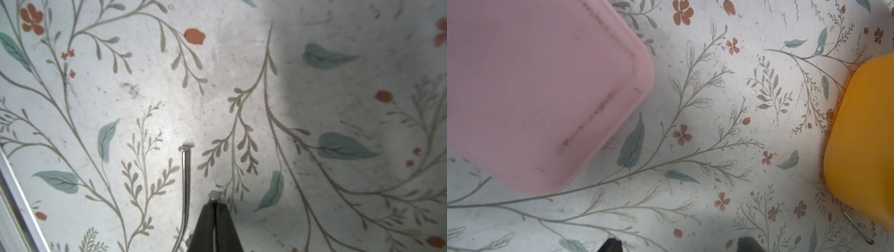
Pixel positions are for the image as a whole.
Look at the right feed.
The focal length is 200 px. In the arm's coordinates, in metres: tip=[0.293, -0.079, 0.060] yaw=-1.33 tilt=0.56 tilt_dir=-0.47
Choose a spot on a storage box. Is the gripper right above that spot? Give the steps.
Storage box: pixel (885, 129)
Going straight down, the gripper lands at: (651, 209)
Offset right in the picture ≈ 0.172 m
Offset up in the picture ≈ 0.050 m
Picture right, in the arm's axes = (cos(yaw), sin(yaw)) = (cos(-1.33), sin(-1.33)) = (0.238, -0.971)
Picture up, in the arm's axes = (-sin(yaw), cos(yaw)) = (0.971, 0.238)
Move = offset right × picture right + offset up × picture up = 0.172 × (0.238, -0.971) + 0.050 × (0.971, 0.238) = (0.089, -0.155) m
Goal = tip + move = (0.293, -0.079) + (0.089, -0.155) = (0.382, -0.234) m
Length of the move = √(0.089² + (-0.155)²) = 0.179 m
Lined up (within 0.02 m)? 0.179 ≥ 0.02, so no
